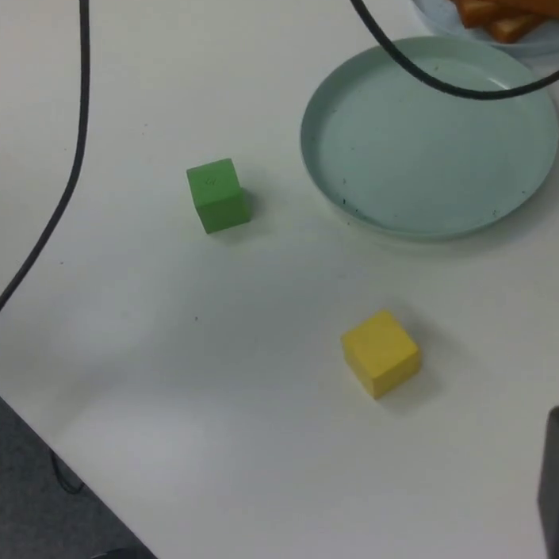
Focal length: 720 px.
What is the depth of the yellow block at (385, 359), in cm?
45.9
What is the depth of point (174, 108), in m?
0.601
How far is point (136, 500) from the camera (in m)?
0.442
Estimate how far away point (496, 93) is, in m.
0.527
